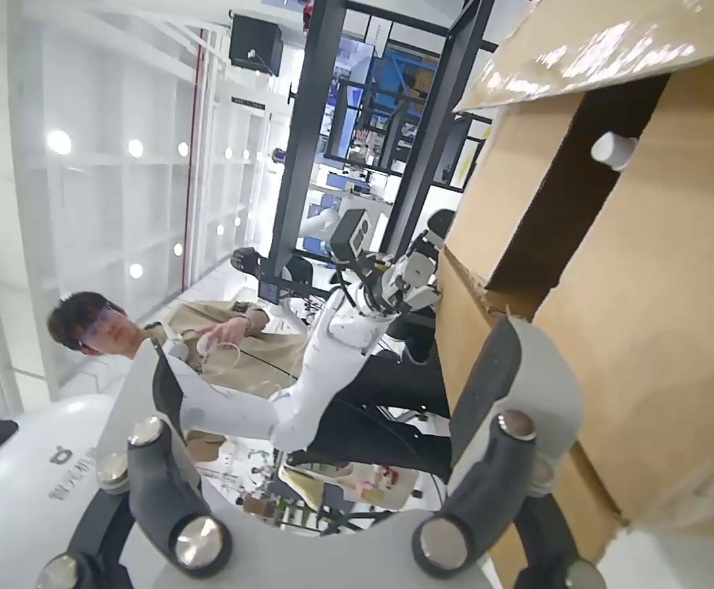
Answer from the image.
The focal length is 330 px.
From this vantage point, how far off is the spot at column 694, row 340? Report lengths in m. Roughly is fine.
0.11 meters
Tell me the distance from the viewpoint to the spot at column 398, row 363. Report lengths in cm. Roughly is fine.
105 centimeters
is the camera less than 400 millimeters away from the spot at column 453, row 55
no
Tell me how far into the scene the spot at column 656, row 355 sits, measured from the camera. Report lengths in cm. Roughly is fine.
12 centimeters
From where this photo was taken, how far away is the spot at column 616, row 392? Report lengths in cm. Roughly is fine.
13 centimeters
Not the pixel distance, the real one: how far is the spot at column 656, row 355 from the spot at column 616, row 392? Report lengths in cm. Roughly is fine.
2 centimeters
